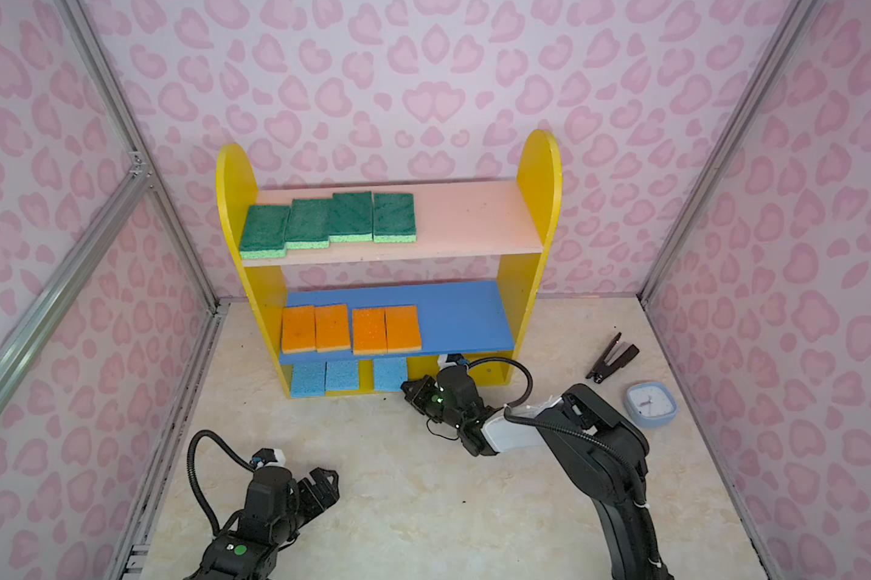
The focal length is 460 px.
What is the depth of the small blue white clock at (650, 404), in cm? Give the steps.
Opposite edges: (650, 382), (650, 427)
True size ≈ 9.9 cm
Size in the image = 427 − 382 = 45 px
Depth = focal length × true size / size in the image = 460 × 9.9 / 45 = 101.2 cm
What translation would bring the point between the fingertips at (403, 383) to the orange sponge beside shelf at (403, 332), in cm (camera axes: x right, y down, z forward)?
0.0, -11.4, -5.1
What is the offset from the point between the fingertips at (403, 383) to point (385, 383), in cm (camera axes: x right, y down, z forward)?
-4.0, -0.2, -0.8
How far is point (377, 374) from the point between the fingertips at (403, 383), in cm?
6.1
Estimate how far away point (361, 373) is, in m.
1.054
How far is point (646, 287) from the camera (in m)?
1.229
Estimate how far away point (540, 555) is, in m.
0.821
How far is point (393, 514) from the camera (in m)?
0.869
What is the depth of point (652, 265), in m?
1.195
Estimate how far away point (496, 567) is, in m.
0.810
